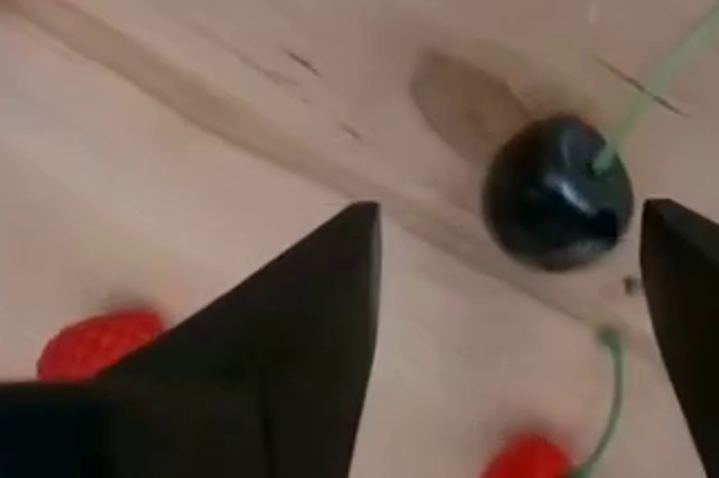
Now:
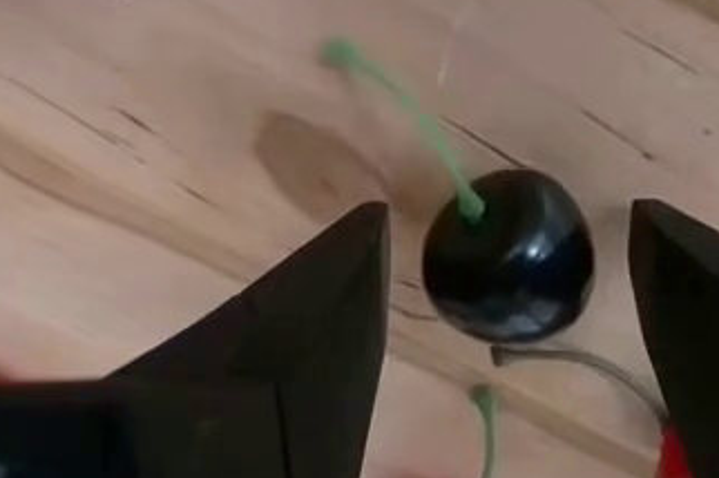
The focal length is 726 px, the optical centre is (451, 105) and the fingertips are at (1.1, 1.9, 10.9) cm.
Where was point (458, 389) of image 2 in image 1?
[588, 330]
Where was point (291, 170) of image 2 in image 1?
[442, 107]
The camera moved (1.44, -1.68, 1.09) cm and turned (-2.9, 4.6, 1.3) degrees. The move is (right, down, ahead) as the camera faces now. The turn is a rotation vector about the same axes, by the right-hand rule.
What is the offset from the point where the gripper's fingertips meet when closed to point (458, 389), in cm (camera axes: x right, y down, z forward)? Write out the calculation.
In image 1: (588, 330)
Lens distortion: small
Without the rotation = (588, 330) rotated by (2.9, -4.6, -1.3) degrees = (531, 285)
Parallax in y = 285 - 389 = -104 px
Pixels from centre = 285 - 105 = 180 px
Depth = (focal length · move down - pixels from centre · move ahead) / parallax = (726 · (-1.68) - 180 · 1.09) / (-104) = (-1219.68 - 196.2) / (-104) = -1415.88 / (-104) = 13.6 cm
Right of the camera = (x - centre x) · depth / focal length = (458 - 451) · 13.6 / 726 = 0.1 cm
Down from the camera = (y - centre y) · depth / focal length = (389 - 105) · 13.6 / 726 = 5.3 cm
Offset = (right, down, depth) - fingertips = (0.1, 5.3, 13.6) - (1.1, 1.9, 10.9) = (-1.0, 3.4, 2.7) cm
Is that point where the fingertips would close? no
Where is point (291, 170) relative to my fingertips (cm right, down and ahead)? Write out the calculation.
In image 1: (442, 107)
Lens distortion: small
Without the rotation = (442, 107) rotated by (2.9, -4.6, -1.3) degrees = (383, 71)
Parallax in y = 71 - 170 = -99 px
Pixels from centre = 71 - 105 = -34 px
Depth = (focal length · move down - pixels from centre · move ahead) / parallax = (726 · (-1.68) - (-34) · 1.09) / (-99) = (-1219.68 - (-37.06)) / (-99) = -1182.62 / (-99) = 11.9 cm
Right of the camera = (x - centre x) · depth / focal length = (291 - 451) · 11.9 / 726 = -2.6 cm
Down from the camera = (y - centre y) · depth / focal length = (170 - 105) · 11.9 / 726 = 1.1 cm
Offset = (right, down, depth) - fingertips = (-2.6, 1.1, 11.9) - (1.1, 1.9, 10.9) = (-3.7, -0.8, 1.0) cm
Is that point where the fingertips would close? maybe
